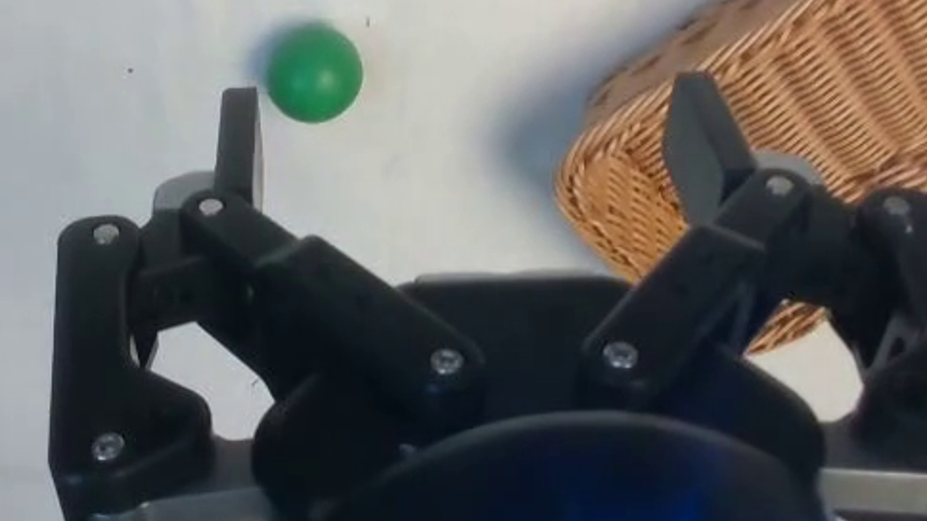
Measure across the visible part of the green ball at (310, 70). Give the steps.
Real size ≈ 4.3 cm
Opposite edges: (276, 105), (345, 36)
Size in pixels = √((345 - 276)² + (105 - 36)²) = 98 px
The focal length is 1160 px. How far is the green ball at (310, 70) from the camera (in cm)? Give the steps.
Distance from the camera = focal length × real size / size in pixels = 1160 × 4.3 / 98 = 50.9 cm
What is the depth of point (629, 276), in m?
0.56
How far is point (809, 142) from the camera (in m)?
0.58
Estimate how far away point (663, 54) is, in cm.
52.9
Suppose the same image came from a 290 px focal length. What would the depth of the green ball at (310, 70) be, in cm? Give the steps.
Distance from the camera = focal length × real size / size in pixels = 290 × 4.3 / 98 = 12.7 cm
